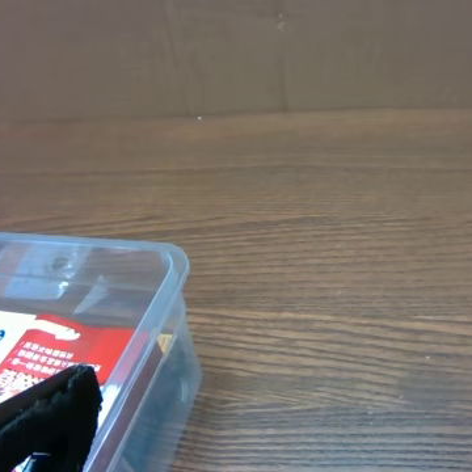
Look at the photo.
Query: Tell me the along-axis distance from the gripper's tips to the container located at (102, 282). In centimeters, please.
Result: roughly 15.0 centimeters
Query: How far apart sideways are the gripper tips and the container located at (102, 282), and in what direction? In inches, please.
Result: 4.6 inches left
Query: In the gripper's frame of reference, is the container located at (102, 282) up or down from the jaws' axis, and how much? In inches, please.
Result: 2.5 inches down
